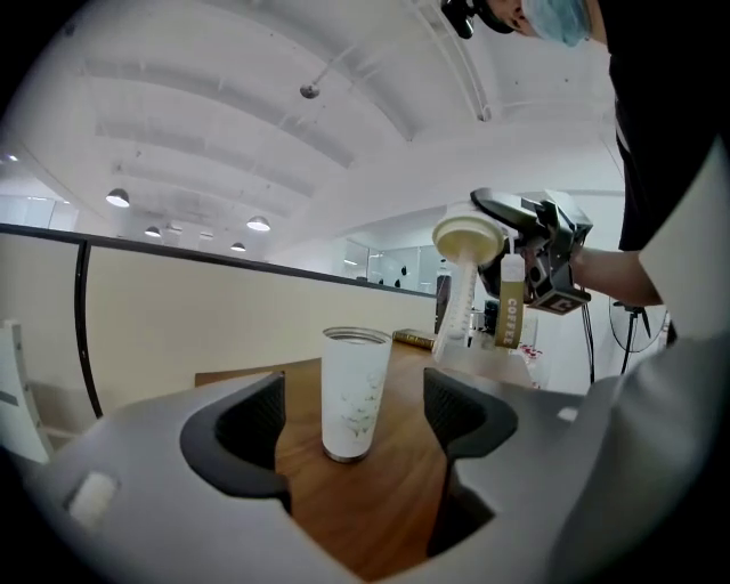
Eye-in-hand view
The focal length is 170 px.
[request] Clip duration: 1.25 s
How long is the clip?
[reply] 1.25 s
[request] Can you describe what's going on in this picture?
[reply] An open tumbler stands on a wooden table, framed by the jaws of a gripper. To the right, a person in a face mask has a device on their hand and a lid with a strap is held up there. Behind the table are a low partition and a bright room with ceiling lamps.
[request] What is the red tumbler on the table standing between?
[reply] The tumbler is actually white, and it stands between the two dark gripper jaws.
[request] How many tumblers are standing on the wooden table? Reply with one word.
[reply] One
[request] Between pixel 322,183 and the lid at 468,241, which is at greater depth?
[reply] pixel 322,183
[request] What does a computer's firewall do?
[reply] It filters network traffic to block unwanted connections.
